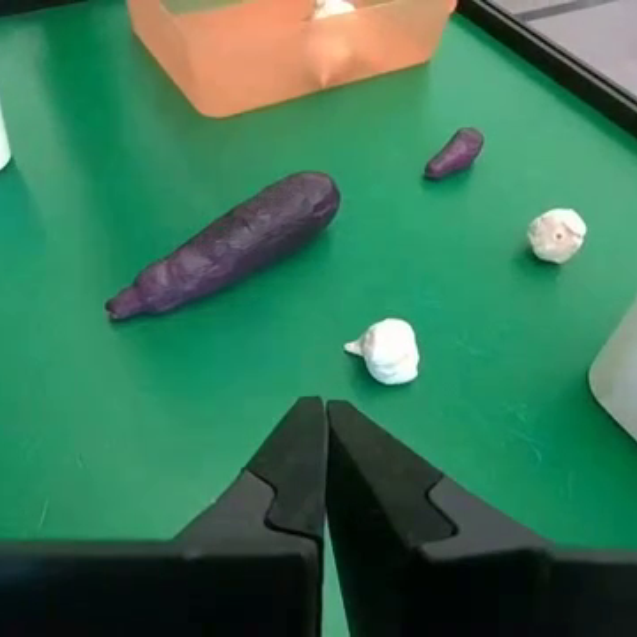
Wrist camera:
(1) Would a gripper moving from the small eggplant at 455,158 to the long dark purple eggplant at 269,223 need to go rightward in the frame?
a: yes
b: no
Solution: b
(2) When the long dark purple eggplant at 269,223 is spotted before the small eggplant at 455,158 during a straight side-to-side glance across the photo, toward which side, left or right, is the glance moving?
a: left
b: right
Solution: b
